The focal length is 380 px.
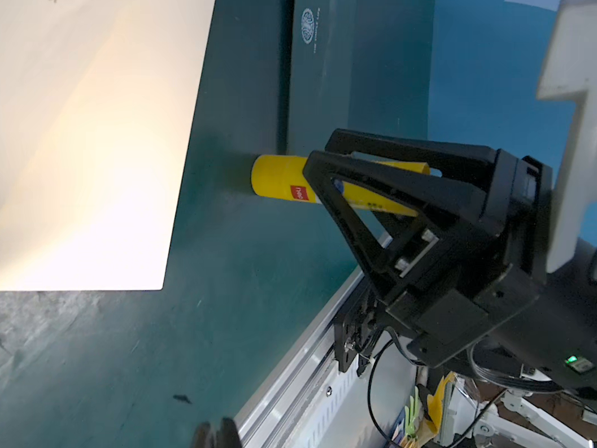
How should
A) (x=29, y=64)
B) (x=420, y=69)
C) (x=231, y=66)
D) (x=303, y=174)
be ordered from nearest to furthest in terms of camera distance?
(x=29, y=64)
(x=231, y=66)
(x=303, y=174)
(x=420, y=69)

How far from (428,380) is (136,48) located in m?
0.79

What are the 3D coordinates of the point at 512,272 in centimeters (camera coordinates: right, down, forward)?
(8.3, 1.8, 17.9)

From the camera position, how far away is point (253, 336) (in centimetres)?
26.6

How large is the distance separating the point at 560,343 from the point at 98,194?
21.4cm

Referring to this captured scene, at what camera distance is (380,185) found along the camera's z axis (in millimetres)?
207

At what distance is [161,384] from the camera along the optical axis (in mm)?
191

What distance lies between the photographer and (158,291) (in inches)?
6.98

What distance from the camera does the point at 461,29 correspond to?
1.885 feet

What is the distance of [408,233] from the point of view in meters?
0.21

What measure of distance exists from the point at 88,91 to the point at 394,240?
162 mm

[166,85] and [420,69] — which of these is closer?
[166,85]

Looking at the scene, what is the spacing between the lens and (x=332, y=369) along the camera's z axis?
39.7cm

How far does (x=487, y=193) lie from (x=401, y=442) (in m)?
0.59

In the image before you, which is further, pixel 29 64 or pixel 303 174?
pixel 303 174

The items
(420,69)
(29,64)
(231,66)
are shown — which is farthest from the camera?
(420,69)

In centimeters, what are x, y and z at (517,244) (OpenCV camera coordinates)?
(9.1, 0.7, 19.1)

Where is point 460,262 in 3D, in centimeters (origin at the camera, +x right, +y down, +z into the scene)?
(7.0, 1.6, 19.5)

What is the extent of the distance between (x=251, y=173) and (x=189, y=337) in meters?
0.10

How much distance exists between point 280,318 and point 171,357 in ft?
0.38

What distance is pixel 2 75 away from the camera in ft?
0.33

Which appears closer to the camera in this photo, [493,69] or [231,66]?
[231,66]

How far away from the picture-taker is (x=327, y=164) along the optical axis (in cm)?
21.2
